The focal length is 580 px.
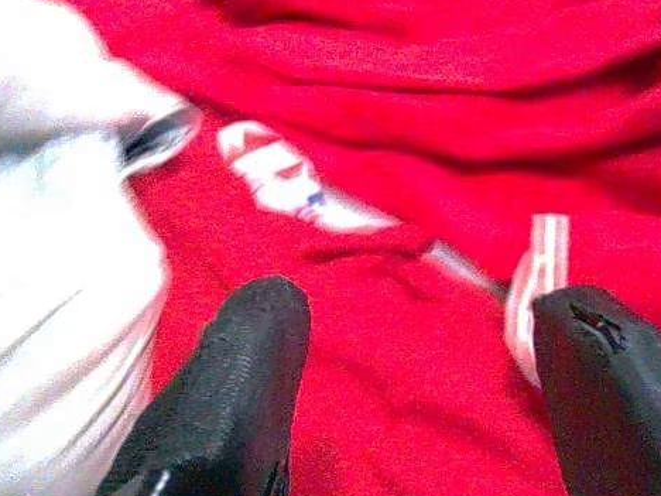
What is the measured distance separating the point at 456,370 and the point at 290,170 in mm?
134

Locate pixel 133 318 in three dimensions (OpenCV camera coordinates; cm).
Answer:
(-5.5, 2.0, 16.2)

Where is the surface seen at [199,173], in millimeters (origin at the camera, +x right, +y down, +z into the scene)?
(-58, -33, 261)

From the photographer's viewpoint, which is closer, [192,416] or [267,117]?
[192,416]

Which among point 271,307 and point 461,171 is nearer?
point 271,307

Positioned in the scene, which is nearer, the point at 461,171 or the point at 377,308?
the point at 377,308

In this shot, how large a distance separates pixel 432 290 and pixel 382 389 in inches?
1.96

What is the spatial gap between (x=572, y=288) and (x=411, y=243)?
0.472 ft

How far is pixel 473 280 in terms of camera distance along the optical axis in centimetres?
22.4

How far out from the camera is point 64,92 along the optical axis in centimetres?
22.6

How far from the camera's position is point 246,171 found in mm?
270

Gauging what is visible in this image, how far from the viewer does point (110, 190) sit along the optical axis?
0.674 ft

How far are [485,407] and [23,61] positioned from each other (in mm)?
202

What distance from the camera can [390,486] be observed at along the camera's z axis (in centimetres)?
16.2

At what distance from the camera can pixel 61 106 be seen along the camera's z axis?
0.730 ft

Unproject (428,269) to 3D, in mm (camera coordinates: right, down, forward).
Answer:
(39, 9, 225)

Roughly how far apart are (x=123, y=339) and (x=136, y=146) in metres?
0.125

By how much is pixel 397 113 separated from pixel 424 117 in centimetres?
1.4

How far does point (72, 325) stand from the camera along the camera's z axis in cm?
14.8

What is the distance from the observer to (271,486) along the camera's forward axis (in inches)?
2.96

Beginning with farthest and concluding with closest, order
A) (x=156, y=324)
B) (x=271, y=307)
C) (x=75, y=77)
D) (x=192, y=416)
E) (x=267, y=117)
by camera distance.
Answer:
(x=267, y=117), (x=75, y=77), (x=156, y=324), (x=271, y=307), (x=192, y=416)

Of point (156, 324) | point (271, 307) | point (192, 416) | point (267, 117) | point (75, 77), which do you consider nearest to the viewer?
point (192, 416)

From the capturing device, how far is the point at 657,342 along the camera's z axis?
0.069 metres
